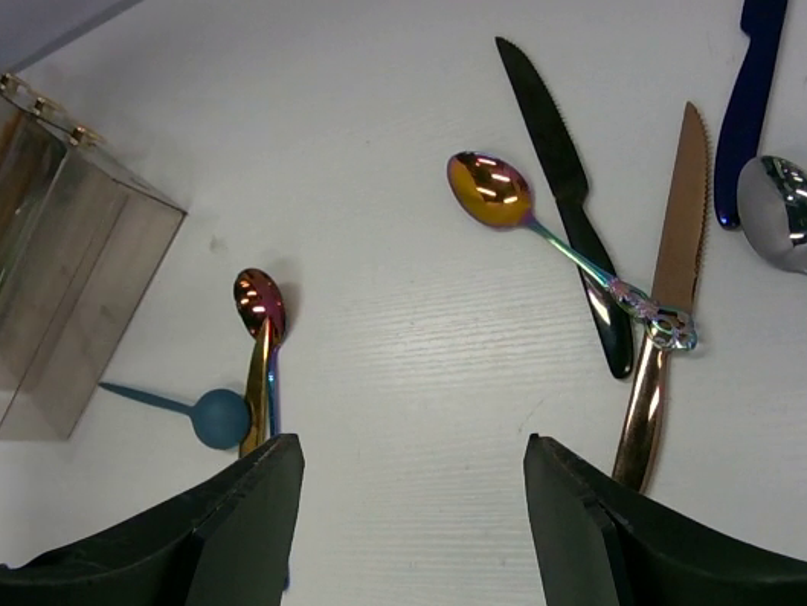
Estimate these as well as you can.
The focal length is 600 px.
Q1. Would turning the camera left swing it toward or away from the black knife at <742, 138>?
A1. Away from

Q2. After spinning the image half a turn, is the silver spoon at <789, 222> on the right-hand side?
A2. No

